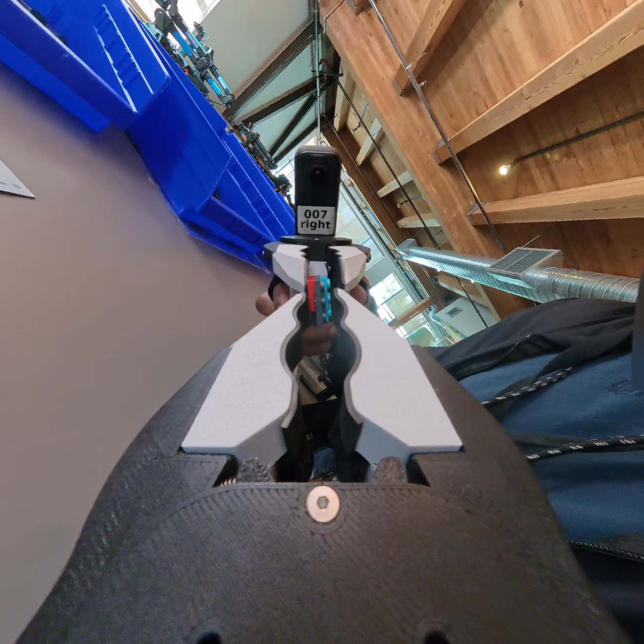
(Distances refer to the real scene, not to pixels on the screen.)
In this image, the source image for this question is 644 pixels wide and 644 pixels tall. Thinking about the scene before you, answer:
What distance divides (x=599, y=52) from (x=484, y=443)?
3.17 metres

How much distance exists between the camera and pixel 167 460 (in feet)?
0.20

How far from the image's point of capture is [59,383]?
0.12 m

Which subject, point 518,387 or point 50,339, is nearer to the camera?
point 50,339

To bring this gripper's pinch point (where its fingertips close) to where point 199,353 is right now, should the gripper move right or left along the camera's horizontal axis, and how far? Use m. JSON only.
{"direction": "left", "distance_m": 0.100}

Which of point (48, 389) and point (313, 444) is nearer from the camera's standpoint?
point (48, 389)

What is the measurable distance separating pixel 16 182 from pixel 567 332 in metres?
0.47

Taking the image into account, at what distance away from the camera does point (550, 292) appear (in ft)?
9.35

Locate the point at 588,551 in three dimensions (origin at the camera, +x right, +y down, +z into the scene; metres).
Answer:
(0.156, 0.134, 0.158)

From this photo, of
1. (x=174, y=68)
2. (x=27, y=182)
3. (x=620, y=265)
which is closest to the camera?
(x=27, y=182)

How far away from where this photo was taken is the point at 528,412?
23.7cm

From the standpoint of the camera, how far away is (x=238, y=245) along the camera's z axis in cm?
46.8

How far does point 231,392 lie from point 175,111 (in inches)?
16.48

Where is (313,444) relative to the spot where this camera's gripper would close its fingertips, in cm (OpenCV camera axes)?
(-1.0, 15.4, 15.0)

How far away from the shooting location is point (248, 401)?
7.5 cm

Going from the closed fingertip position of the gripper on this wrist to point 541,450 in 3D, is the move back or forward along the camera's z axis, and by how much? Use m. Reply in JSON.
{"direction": "forward", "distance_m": 0.053}

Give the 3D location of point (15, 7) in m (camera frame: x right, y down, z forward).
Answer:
(-0.235, -0.241, 0.207)

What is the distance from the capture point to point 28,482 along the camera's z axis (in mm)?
98

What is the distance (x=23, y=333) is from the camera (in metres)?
0.12

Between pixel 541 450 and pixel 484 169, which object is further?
pixel 484 169

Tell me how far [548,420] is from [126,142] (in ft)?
1.84

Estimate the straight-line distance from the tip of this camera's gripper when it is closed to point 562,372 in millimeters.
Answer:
245

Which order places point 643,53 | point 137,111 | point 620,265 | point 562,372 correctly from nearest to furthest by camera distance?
point 562,372
point 137,111
point 643,53
point 620,265

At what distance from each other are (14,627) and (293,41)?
21.243 feet

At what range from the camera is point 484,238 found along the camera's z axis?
15.557ft

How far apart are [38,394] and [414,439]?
15.3cm

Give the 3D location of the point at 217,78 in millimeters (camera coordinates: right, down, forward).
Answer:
(-834, -1943, 2157)
